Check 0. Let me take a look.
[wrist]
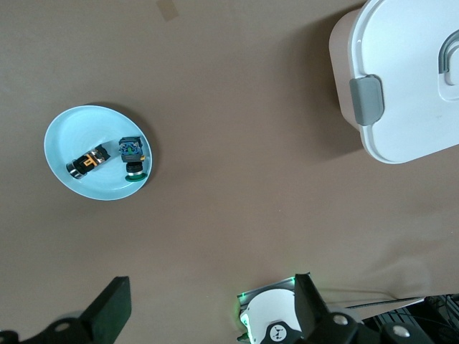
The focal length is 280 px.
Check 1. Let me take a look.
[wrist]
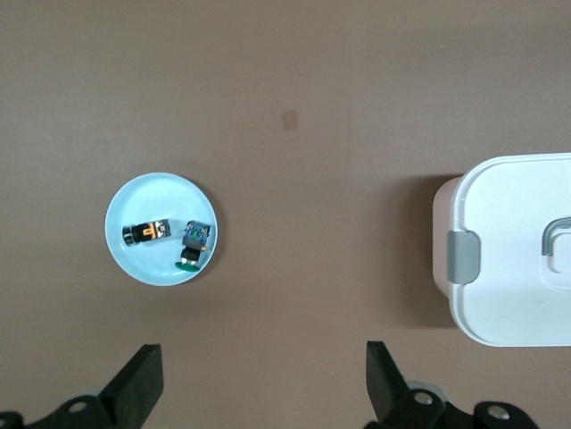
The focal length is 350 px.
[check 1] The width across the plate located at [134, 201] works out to 0.187 m.
